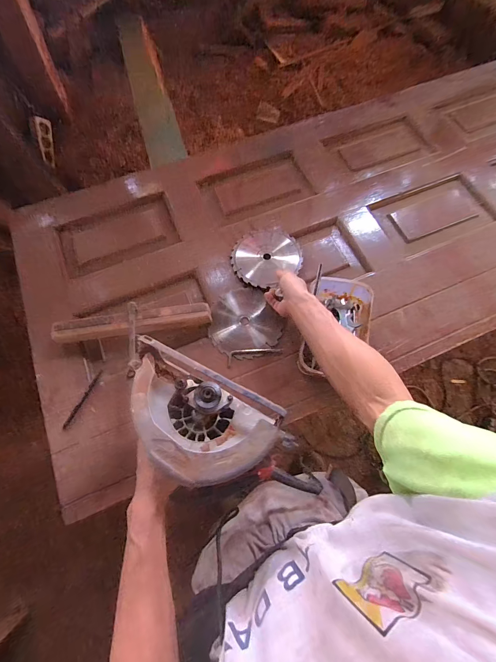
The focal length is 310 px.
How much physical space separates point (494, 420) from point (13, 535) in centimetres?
211.1

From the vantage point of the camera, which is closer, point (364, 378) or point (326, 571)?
point (326, 571)

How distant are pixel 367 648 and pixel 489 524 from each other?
11.7 cm

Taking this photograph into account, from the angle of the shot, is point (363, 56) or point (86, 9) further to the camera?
point (363, 56)

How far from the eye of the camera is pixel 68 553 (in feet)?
4.04

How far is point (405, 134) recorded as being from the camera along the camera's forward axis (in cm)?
85.5

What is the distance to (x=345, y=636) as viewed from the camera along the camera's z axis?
9.33 inches

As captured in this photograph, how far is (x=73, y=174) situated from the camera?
3.631 feet

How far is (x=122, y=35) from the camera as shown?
103.4 centimetres

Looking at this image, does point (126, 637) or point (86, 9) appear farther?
point (86, 9)

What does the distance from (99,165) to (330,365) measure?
110.8cm

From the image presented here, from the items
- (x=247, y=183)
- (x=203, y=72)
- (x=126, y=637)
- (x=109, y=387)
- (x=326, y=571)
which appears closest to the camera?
(x=326, y=571)

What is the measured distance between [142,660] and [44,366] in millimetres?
525

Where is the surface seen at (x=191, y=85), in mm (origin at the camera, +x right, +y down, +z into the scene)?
(-229, -986, 1263)

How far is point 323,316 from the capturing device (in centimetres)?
52.8

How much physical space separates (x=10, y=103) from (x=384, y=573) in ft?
4.87

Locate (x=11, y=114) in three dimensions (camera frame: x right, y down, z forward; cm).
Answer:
(-77.0, -70.6, 102.1)

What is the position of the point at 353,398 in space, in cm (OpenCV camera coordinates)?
(15.2, 9.7, 45.0)

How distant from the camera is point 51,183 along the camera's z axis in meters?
1.10

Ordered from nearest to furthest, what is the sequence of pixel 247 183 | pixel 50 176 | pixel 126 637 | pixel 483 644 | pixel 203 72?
pixel 483 644, pixel 126 637, pixel 247 183, pixel 50 176, pixel 203 72

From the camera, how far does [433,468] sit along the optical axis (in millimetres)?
281

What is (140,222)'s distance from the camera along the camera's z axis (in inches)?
31.50

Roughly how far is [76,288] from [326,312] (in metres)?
0.56
